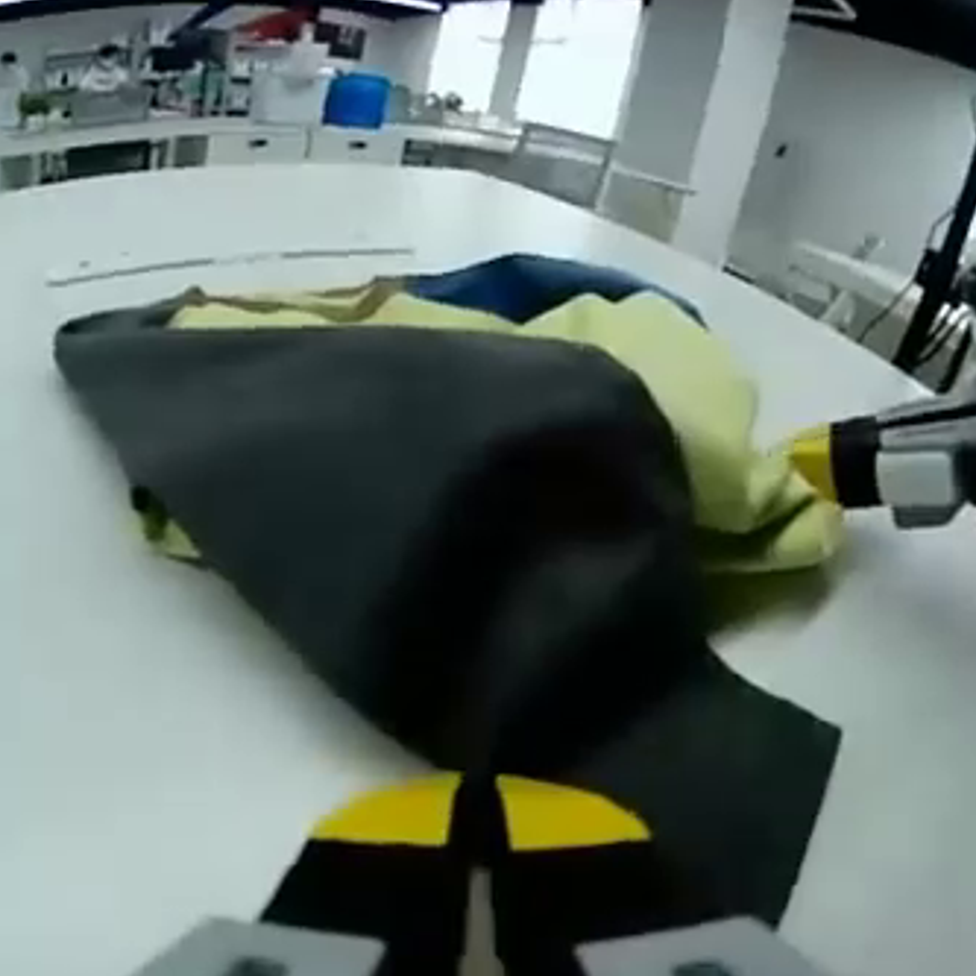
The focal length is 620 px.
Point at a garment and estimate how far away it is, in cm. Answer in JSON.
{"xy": [446, 505], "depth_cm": 13.1}
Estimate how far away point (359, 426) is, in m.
0.145
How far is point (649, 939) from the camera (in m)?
0.060
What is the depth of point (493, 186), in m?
0.921
